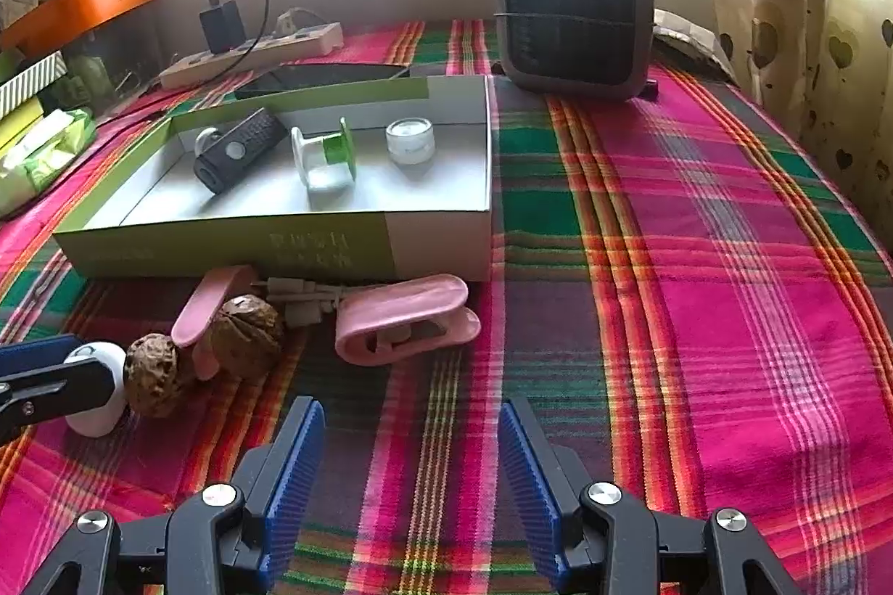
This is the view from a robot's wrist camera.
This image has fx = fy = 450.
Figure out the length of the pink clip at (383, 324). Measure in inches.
1.7 inches

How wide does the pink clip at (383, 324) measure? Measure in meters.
0.026 meters

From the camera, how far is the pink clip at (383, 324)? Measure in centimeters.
14.3 centimeters

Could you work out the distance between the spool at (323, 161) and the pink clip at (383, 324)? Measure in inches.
5.1 inches

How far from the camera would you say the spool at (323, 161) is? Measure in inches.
9.2 inches

